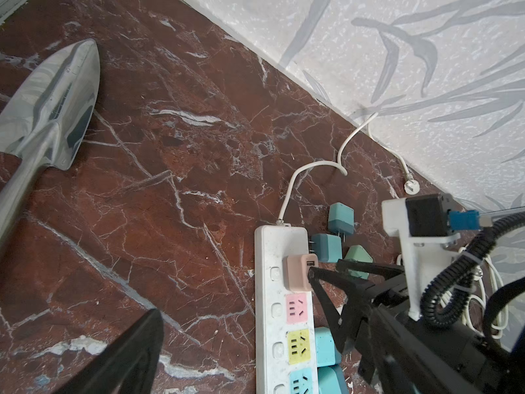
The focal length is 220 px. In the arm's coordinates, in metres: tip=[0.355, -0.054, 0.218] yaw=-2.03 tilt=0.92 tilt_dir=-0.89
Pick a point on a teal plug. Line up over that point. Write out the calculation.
Teal plug: at (325, 242)
Spot straight below the gripper: (184, 294)
Error right in the image ≈ 0.204 m
Error up in the image ≈ 0.066 m
Image right, in the arm's axes = (cos(yaw), sin(yaw)) = (cos(-2.03), sin(-2.03)) = (-0.443, -0.896)
Image up, in the arm's axes = (-sin(yaw), cos(yaw)) = (0.896, -0.443)
Move = error right × image right + error up × image up = 0.204 × (-0.443, -0.896) + 0.066 × (0.896, -0.443) = (-0.031, -0.212) m
Goal = tip + move = (0.355, -0.054) + (-0.031, -0.212) = (0.324, -0.266) m
Length of the move = √((-0.031)² + (-0.212)²) = 0.214 m
Lined up to begin with (within 0.02 m)? 0.214 ≥ 0.02, so no
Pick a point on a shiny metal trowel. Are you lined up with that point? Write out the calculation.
Shiny metal trowel: at (38, 129)
Spot straight below the gripper: (184, 294)
Error right in the image ≈ -0.165 m
Error up in the image ≈ 0.156 m
Image right, in the arm's axes = (cos(yaw), sin(yaw)) = (cos(-2.03), sin(-2.03)) = (-0.443, -0.896)
Image up, in the arm's axes = (-sin(yaw), cos(yaw)) = (0.896, -0.443)
Move = error right × image right + error up × image up = -0.165 × (-0.443, -0.896) + 0.156 × (0.896, -0.443) = (0.213, 0.079) m
Goal = tip + move = (0.355, -0.054) + (0.213, 0.079) = (0.568, 0.025) m
Length of the move = √(0.213² + 0.079²) = 0.227 m
Lined up (within 0.02 m)? 0.227 ≥ 0.02, so no
